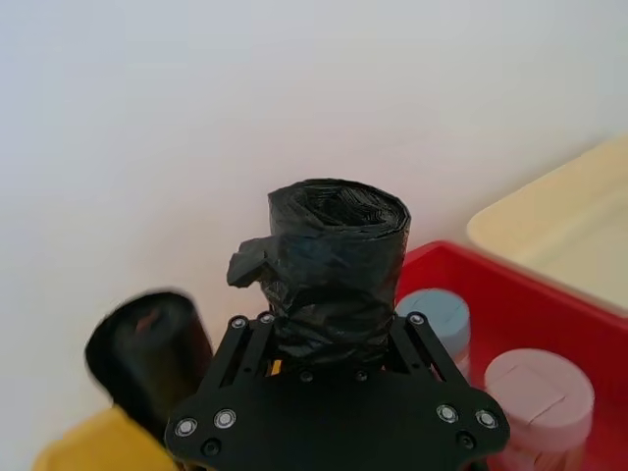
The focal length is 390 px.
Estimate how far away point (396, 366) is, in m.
0.138
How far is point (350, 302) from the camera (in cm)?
12.1
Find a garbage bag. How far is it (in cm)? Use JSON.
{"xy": [339, 260], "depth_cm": 11.2}
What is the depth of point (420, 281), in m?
0.353
